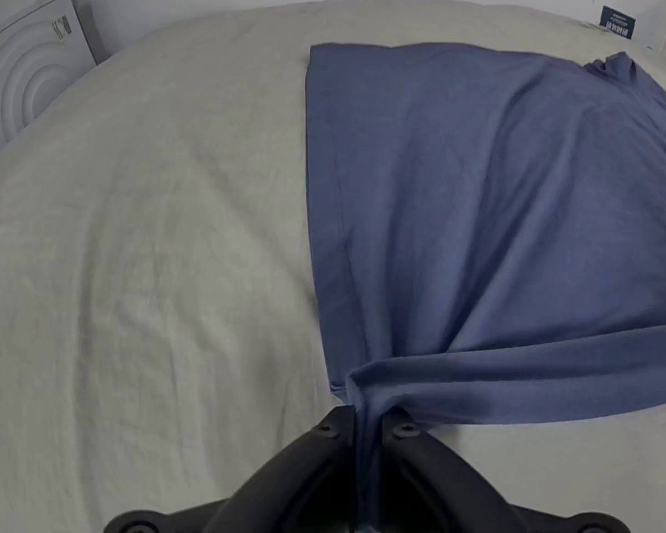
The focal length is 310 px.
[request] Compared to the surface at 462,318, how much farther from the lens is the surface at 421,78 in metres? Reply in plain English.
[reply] The depth of the surface at 421,78 exceeds that of the surface at 462,318 by 0.132 m.
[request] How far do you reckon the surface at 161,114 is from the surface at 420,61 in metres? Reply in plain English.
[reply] Taking depth into account, the surface at 161,114 and the surface at 420,61 are 0.300 m apart.
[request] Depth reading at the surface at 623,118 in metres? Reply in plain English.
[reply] Measured from the camera, the surface at 623,118 is 0.237 m away.
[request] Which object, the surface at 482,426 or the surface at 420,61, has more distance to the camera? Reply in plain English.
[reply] Looking at the surface at 482,426 and the surface at 420,61, the one further back is the surface at 420,61.
